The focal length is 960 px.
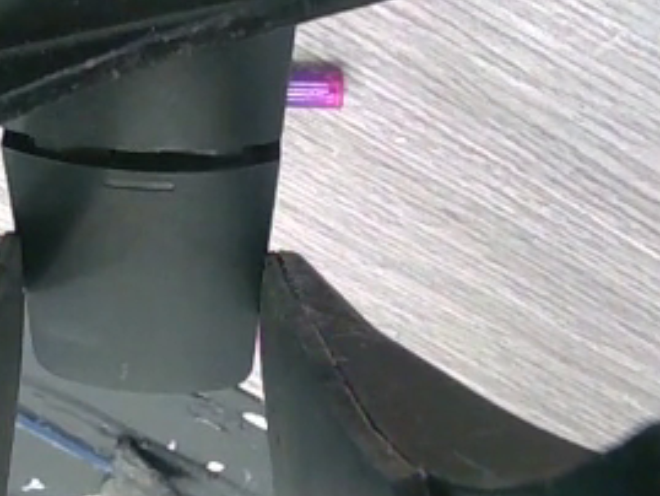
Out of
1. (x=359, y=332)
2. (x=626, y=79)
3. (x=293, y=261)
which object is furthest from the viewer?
(x=626, y=79)

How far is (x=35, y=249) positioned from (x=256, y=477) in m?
0.22

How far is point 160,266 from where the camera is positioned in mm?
143

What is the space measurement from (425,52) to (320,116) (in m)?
0.03

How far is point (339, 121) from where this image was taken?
271 millimetres

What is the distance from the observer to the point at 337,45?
25.8 cm

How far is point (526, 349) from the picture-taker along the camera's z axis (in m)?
0.31

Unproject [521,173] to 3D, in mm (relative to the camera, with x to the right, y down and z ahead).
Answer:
(52, -21, 278)

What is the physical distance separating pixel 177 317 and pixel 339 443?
75 mm

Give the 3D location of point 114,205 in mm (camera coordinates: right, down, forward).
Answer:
(-31, -6, 136)

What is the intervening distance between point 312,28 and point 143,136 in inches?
5.21

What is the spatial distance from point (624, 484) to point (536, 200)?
24.6cm

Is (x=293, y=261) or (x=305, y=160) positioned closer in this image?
(x=293, y=261)

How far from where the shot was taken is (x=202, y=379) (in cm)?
15.9

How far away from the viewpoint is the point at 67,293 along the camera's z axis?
0.15m

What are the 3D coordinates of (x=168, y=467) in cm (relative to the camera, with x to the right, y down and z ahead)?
(-5.9, 7.9, 35.2)

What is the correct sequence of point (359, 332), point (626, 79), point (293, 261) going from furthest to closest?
point (626, 79) > point (293, 261) > point (359, 332)

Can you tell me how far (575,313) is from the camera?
304 mm

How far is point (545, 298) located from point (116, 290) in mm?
183

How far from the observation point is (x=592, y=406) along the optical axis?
0.32 meters

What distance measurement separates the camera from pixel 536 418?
0.33 meters

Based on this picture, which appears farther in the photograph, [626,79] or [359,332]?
[626,79]
